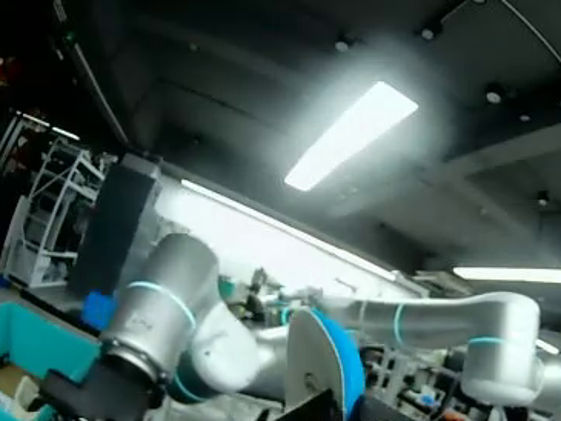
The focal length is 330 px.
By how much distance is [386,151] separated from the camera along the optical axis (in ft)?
10.293

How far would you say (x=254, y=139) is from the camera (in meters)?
4.060

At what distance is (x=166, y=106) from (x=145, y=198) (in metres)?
2.884

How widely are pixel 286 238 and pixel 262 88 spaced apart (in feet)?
8.667

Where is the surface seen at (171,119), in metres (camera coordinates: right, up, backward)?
(-1.613, 1.374, -4.450)

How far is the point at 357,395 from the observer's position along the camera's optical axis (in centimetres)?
9.1

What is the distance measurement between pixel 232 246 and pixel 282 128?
2.235 metres

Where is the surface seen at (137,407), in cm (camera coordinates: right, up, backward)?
(-14.8, -17.5, -24.8)

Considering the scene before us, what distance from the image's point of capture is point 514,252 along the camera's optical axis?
11.120ft

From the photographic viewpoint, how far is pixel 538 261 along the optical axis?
126.77 inches

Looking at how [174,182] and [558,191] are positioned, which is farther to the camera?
[174,182]

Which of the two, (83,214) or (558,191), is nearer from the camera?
(558,191)

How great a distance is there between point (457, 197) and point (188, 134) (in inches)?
147.06

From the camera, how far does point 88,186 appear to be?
4265 millimetres

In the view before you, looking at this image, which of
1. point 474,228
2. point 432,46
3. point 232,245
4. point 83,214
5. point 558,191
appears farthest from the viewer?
point 232,245

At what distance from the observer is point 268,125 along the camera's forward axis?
12.043 feet

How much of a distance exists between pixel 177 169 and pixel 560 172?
4.979 m

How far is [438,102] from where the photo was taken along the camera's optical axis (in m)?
2.283

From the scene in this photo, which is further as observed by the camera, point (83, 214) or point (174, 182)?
point (174, 182)

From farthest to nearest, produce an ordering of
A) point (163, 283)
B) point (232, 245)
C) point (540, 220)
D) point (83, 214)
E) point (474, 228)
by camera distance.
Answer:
point (232, 245)
point (83, 214)
point (474, 228)
point (540, 220)
point (163, 283)

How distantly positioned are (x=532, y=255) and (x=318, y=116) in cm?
314.6

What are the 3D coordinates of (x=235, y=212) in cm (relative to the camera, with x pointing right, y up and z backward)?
(-71.8, -2.2, -522.6)

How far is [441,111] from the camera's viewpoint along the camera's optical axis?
2341mm
